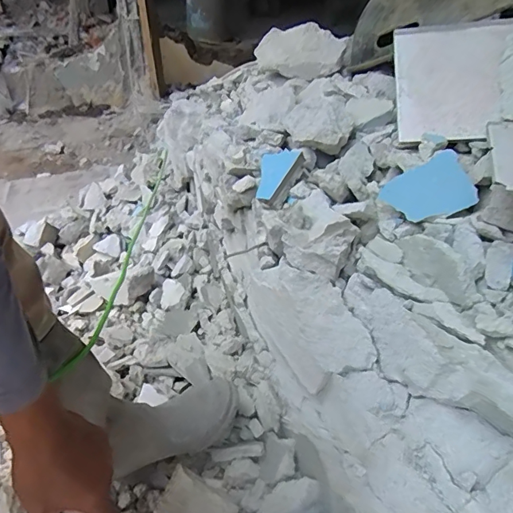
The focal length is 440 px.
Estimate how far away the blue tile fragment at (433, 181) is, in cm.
52.8
